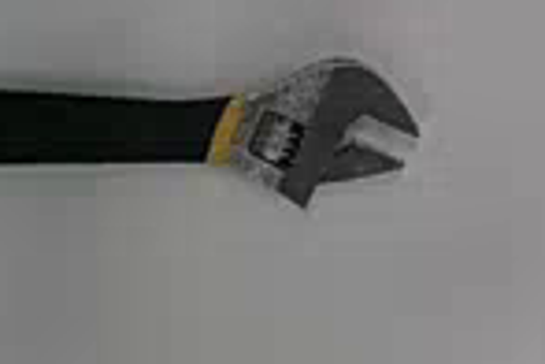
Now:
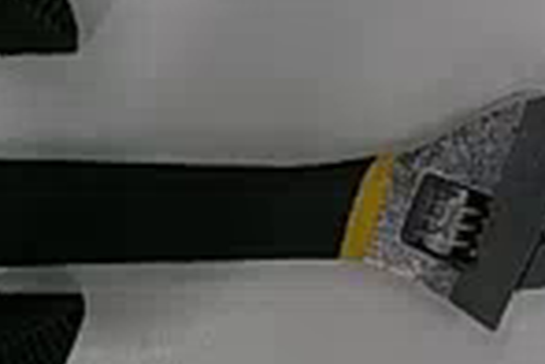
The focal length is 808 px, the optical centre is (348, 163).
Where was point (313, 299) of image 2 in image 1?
[185, 188]
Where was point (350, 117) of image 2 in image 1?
[216, 67]
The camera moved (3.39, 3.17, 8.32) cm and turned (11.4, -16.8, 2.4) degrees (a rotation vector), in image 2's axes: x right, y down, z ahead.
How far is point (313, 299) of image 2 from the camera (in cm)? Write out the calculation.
Match in image 1: (185, 188)
Lens distortion: small
Corrected for the turn = (185, 188) rotated by (-11.4, 16.8, -2.4) degrees = (429, 353)
Disparity in x = 429 - 313 = 116 px
Pixels from centre = 429 - 348 = 81 px
Depth = (focal length · move right - pixels from centre · move ahead) / disparity = (808 · 3.39 - 81 · 8.32) / 116 = (2739.12 - 673.92) / 116 = 2065.2 / 116 = 17.8 cm
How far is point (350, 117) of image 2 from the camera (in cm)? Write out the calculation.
Match in image 1: (216, 67)
Lens distortion: small
Corrected for the turn = (216, 67) rotated by (-11.4, 16.8, -2.4) degrees = (455, 230)
Disparity in y = 230 - 117 = 113 px
Pixels from centre = 230 - 163 = 67 px
Depth = (focal length · move down - pixels from centre · move ahead) / disparity = (808 · 3.17 - 67 · 8.32) / 113 = (2561.36 - 557.44) / 113 = 2003.92 / 113 = 17.7 cm
